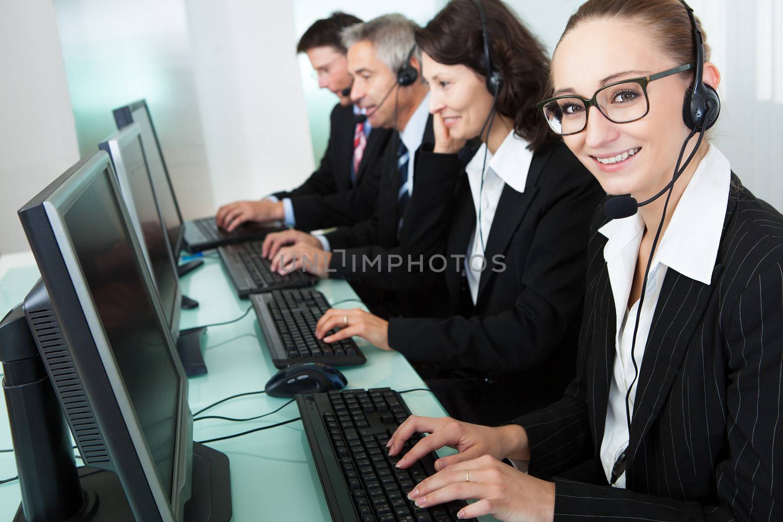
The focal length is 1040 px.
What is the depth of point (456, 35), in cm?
164.1
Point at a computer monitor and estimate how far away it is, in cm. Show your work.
Pixel: (145, 217)
Endpoints: (120, 131), (176, 338)
Apparent size = √((176 - 120)² + (338 - 131)²) = 214 px
Physical size ≈ 29.8 cm
Distance = focal length · physical size / apparent size = 1040 · 29.8 / 214 = 144.8 cm
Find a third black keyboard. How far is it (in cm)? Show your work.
Pixel: (300, 329)
Endpoints: (251, 296), (355, 365)
Apparent size = √((355 - 251)² + (365 - 296)²) = 125 px
Physical size ≈ 18.2 cm
Distance = focal length · physical size / apparent size = 1040 · 18.2 / 125 = 151.4 cm
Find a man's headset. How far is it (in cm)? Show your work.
Pixel: (402, 81)
Endpoints: (353, 119), (415, 51)
Apparent size = √((415 - 353)² + (119 - 51)²) = 92 px
Physical size ≈ 18.7 cm
Distance = focal length · physical size / apparent size = 1040 · 18.7 / 92 = 211.4 cm
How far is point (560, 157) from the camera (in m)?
1.576
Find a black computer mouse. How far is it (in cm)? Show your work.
Pixel: (305, 379)
Endpoints: (266, 384), (344, 375)
Apparent size = √((344 - 266)² + (384 - 375)²) = 79 px
Physical size ≈ 10.2 cm
Distance = focal length · physical size / apparent size = 1040 · 10.2 / 79 = 134.3 cm
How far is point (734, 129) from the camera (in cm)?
148.6
